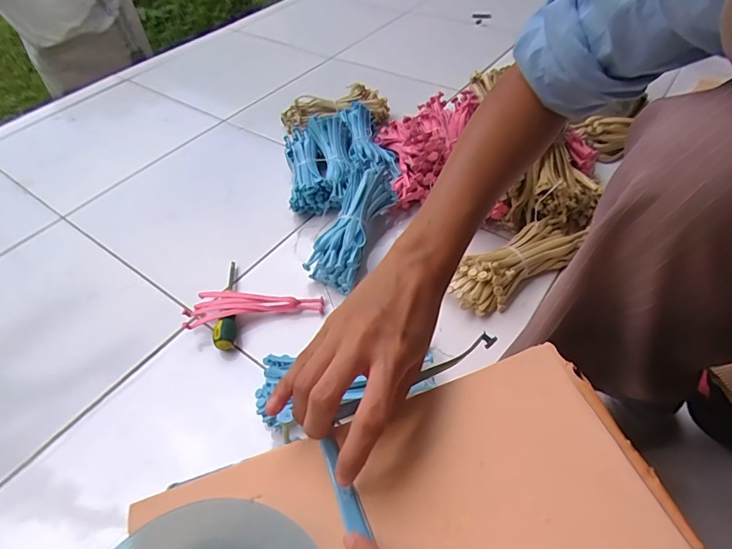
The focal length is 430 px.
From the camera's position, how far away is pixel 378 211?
0.691 m

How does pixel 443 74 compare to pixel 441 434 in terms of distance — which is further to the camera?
pixel 443 74

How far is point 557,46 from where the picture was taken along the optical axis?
0.937ft

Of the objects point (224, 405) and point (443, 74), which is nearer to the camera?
point (224, 405)

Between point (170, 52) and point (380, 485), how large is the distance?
50.86 inches

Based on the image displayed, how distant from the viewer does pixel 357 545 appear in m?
0.217

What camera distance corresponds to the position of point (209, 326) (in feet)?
2.006

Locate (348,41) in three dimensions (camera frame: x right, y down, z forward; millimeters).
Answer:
(-63, -833, 1532)

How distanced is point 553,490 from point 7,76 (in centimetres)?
231.5

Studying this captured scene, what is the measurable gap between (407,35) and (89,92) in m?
0.888

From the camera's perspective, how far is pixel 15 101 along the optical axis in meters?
1.567

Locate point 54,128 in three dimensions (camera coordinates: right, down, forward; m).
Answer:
(-0.703, -0.330, 0.967)

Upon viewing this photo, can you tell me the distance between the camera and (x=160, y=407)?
59.8 centimetres

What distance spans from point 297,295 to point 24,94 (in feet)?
5.527

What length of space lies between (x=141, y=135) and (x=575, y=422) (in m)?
1.072

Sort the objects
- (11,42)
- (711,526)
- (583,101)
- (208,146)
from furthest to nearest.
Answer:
(11,42) > (208,146) > (711,526) > (583,101)

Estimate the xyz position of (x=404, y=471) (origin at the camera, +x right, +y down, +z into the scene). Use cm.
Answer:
(2.3, 11.4, 24.9)

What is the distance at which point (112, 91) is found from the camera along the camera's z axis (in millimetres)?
1064

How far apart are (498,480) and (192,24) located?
238.4cm

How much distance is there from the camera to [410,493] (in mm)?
242

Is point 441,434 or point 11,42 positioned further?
point 11,42

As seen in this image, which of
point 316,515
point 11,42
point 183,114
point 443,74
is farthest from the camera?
point 11,42

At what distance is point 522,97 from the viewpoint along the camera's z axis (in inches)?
12.66
